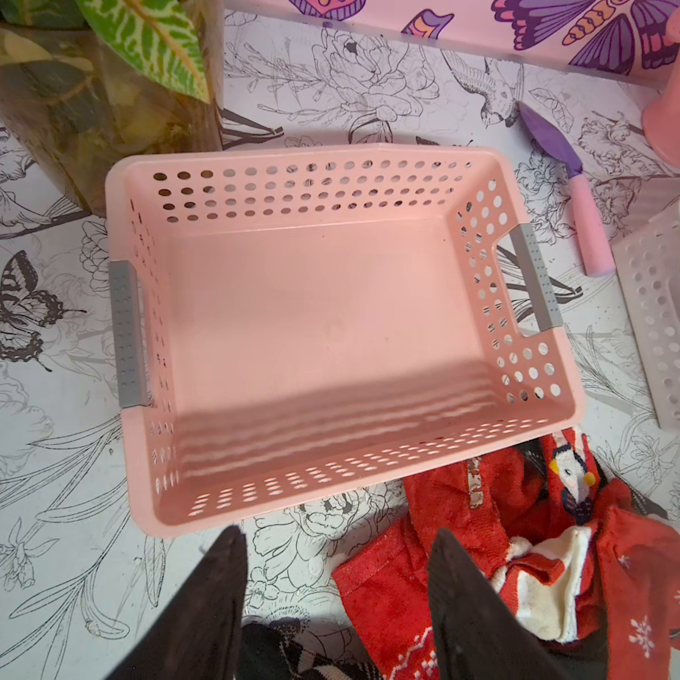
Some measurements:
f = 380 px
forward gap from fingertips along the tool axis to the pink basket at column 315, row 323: 8.9 inches
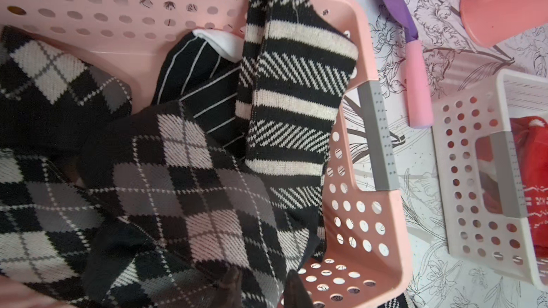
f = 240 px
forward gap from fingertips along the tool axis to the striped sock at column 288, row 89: 4.4 inches
